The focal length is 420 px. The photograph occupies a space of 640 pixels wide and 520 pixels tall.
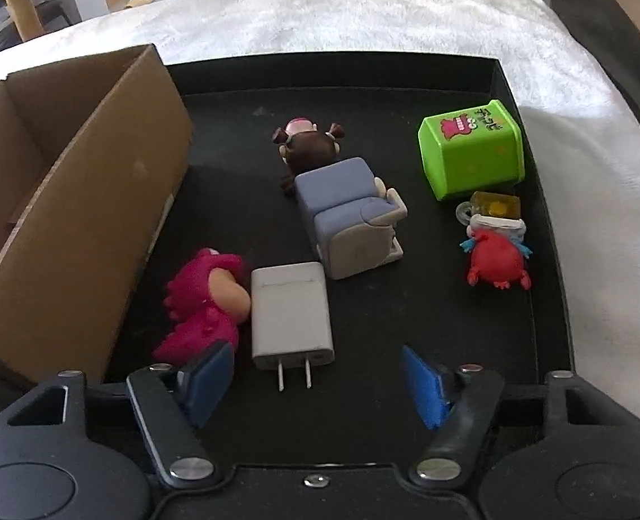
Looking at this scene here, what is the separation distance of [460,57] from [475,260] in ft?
0.564

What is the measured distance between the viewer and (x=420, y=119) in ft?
0.895

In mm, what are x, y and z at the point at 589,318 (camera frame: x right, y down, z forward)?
(129, 29, 171)

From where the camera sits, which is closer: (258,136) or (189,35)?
(258,136)

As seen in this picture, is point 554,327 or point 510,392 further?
point 554,327

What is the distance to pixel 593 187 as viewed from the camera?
0.717 ft

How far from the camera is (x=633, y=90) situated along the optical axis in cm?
32.7

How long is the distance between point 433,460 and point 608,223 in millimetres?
212

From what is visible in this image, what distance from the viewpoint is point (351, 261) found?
0.196 metres

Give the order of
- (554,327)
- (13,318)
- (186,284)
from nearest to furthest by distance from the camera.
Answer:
1. (13,318)
2. (554,327)
3. (186,284)

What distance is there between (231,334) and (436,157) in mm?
134

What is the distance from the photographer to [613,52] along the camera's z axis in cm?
36.9

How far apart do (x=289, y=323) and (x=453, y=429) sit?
0.115 meters

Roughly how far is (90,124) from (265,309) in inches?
4.47

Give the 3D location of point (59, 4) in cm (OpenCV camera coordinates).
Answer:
(-104.8, -101.9, 121.2)

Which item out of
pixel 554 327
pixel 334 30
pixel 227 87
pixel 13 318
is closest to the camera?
pixel 13 318

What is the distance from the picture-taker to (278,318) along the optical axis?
0.179 meters

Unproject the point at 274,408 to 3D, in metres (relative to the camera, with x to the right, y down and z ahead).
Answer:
(-0.019, 0.063, 0.170)

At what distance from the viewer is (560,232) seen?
0.203 metres

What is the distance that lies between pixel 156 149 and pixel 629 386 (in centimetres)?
26.4

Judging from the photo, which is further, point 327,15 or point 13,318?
point 327,15

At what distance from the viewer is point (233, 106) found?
1.009ft

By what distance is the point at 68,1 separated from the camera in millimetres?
1256
